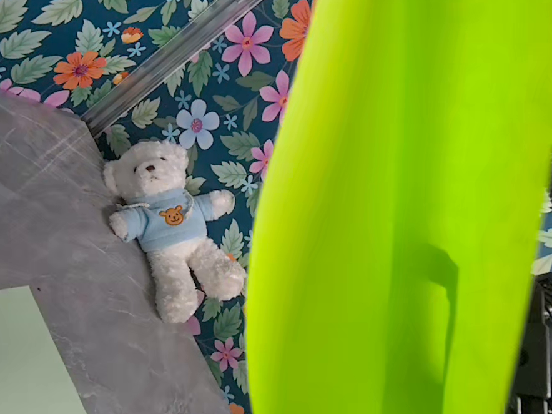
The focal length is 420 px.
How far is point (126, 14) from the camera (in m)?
0.66
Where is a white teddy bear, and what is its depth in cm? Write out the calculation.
Location: (164, 215)
Edge pixels: (134, 145), (221, 300)
Span in pixels = √((221 − 134)² + (300 − 145)²) = 178 px
True span ≈ 30.2 cm
Distance from the camera = focal length × true span ÷ span in pixels = 420 × 30.2 ÷ 178 = 71.3 cm
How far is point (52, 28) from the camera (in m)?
0.61
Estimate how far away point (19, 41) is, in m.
0.60
